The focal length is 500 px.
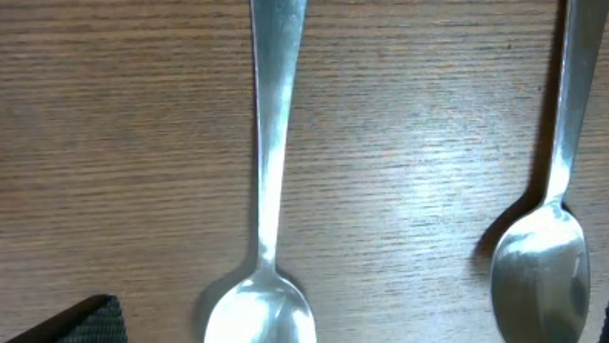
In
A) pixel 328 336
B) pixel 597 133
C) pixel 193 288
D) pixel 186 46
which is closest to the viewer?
pixel 186 46

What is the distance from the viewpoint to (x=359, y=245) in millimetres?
180

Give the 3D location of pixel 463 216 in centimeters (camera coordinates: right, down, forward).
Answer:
(5.7, 1.6, 17.6)

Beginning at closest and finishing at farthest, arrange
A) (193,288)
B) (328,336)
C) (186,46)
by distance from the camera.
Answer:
(186,46)
(193,288)
(328,336)

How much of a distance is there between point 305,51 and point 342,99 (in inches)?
0.73

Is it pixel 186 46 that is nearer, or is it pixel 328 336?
pixel 186 46

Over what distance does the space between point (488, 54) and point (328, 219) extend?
0.075 metres

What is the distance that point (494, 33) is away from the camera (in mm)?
138

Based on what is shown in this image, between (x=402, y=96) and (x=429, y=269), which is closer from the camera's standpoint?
(x=402, y=96)

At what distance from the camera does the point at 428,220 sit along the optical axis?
17.6cm

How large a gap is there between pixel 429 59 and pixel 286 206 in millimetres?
67

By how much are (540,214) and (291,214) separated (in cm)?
8.9

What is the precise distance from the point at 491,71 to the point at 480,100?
0.033 feet

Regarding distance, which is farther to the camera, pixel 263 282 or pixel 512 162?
pixel 263 282

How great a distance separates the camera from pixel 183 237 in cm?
17.2

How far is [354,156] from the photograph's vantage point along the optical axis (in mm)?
158

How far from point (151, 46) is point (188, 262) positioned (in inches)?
3.04

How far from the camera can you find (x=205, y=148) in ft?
0.503

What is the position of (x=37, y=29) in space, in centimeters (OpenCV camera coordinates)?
(-6.7, -3.6, 13.1)

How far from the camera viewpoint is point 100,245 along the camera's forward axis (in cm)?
17.1

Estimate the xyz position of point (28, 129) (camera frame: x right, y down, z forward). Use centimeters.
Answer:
(-7.6, -1.2, 14.6)

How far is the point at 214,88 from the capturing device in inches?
5.61

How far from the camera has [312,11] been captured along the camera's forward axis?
5.18 inches
